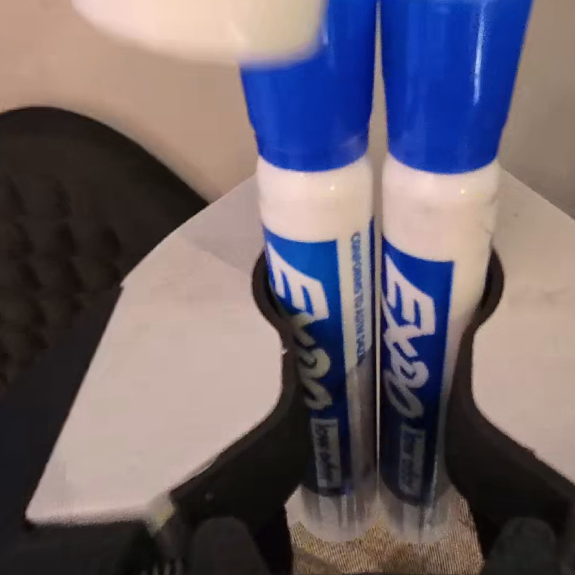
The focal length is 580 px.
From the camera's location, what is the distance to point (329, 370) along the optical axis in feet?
0.32

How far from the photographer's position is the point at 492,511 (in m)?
0.07

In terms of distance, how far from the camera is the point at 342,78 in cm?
6.6

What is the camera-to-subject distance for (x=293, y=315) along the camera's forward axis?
92mm

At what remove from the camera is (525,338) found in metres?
0.08

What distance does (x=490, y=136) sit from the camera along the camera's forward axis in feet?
0.22

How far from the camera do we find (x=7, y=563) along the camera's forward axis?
0.07m

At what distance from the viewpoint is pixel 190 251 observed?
102mm
